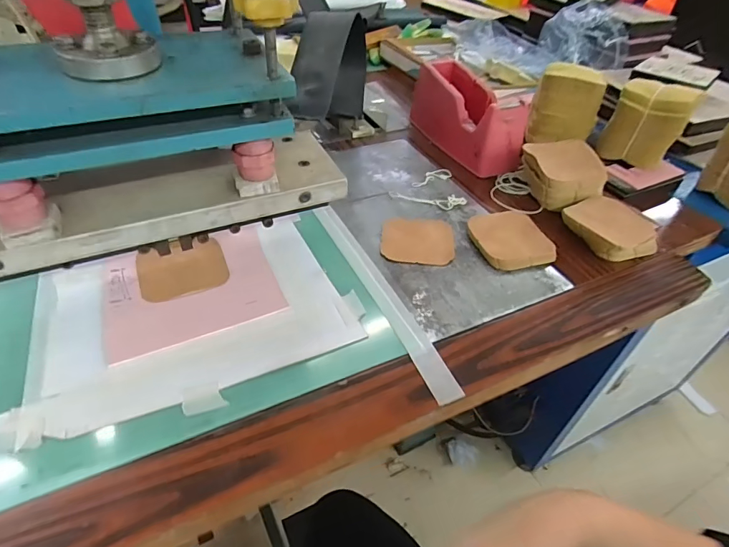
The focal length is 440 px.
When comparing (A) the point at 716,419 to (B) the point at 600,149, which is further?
(A) the point at 716,419

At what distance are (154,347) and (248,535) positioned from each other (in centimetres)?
76.2

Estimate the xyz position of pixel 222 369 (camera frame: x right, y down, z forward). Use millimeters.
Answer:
(-115, 78, 352)

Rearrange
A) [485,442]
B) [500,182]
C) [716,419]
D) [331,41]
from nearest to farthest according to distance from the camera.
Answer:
[331,41]
[500,182]
[485,442]
[716,419]

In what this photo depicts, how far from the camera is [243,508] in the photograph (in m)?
0.28

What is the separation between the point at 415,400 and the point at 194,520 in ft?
0.57

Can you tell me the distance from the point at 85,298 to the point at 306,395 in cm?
22.9

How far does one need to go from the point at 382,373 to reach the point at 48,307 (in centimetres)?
30.4

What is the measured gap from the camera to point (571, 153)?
0.53m

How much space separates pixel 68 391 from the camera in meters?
0.33

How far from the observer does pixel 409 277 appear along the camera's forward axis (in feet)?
1.46

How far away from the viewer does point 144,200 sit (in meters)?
0.34

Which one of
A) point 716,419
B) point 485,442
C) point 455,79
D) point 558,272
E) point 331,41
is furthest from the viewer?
point 716,419

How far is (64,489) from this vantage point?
28.3cm

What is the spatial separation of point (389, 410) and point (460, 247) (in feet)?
0.71

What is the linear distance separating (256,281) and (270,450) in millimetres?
170

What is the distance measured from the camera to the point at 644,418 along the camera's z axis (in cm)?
118.7

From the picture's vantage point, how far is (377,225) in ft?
1.65

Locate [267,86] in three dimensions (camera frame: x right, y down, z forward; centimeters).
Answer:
(-6.5, -12.6, 29.4)

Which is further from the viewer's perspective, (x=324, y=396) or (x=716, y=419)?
(x=716, y=419)

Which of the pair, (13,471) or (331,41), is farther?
(331,41)

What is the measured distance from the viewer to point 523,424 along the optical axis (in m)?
0.95

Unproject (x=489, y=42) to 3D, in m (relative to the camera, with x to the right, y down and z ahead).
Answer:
(0.240, -0.443, 0.836)
